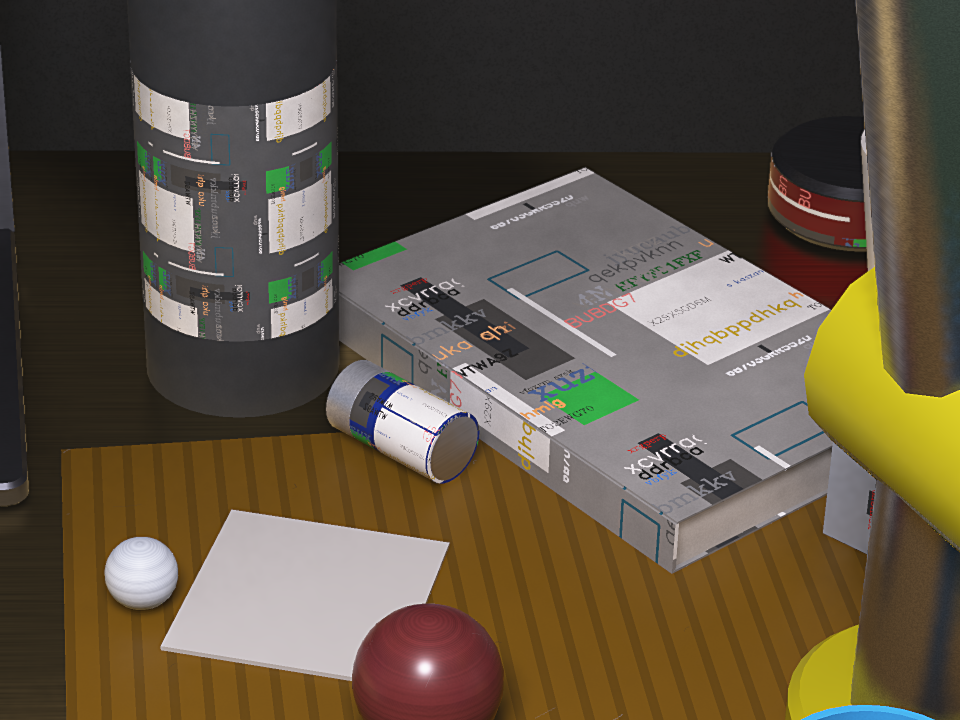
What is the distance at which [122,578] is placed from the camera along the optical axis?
1077 mm

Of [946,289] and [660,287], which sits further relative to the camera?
[660,287]

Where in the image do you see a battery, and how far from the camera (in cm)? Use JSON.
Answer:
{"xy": [402, 421], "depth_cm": 116.2}

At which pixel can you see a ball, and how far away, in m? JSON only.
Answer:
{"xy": [141, 573], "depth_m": 1.076}

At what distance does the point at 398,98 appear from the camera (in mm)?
1581

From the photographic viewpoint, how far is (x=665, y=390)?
119.0cm

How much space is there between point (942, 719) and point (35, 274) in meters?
0.539

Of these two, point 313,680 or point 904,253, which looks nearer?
point 904,253

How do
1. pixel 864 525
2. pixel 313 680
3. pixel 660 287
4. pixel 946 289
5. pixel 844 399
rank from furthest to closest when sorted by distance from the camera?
pixel 660 287 → pixel 864 525 → pixel 313 680 → pixel 844 399 → pixel 946 289

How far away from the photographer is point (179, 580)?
3.645 ft

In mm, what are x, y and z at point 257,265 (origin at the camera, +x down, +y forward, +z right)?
(-41, 1171, -96)

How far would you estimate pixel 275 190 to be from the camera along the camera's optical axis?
1.155m

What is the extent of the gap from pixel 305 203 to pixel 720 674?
0.898ft

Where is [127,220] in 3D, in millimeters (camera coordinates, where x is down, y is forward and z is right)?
(-69, 1358, -175)

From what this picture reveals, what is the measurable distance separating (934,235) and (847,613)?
11.27 inches

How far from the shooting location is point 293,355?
120.4cm

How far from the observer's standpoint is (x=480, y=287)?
126.0cm

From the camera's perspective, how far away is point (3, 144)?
131.7 cm

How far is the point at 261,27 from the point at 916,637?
1.218ft
